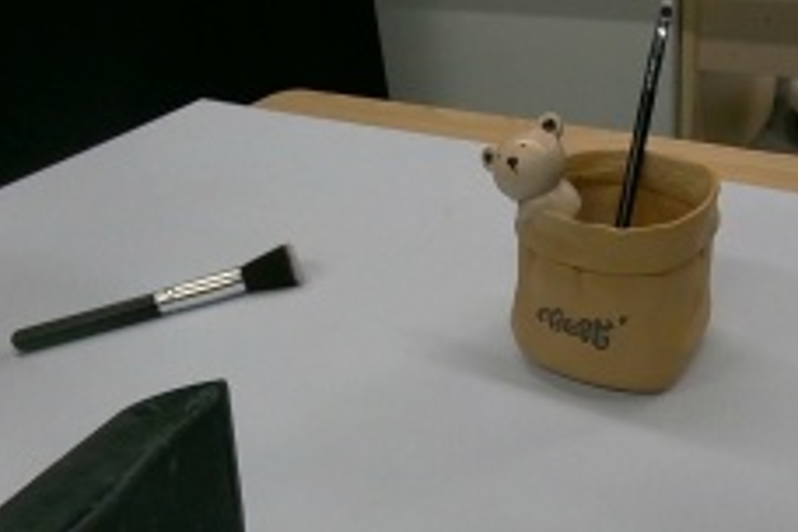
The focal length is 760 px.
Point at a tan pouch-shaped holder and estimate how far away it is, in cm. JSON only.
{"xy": [614, 302], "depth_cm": 28.1}
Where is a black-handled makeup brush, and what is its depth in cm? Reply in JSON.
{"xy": [267, 274], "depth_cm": 40.0}
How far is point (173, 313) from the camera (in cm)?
39.9
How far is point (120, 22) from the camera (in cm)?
133.4
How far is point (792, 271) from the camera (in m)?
0.369
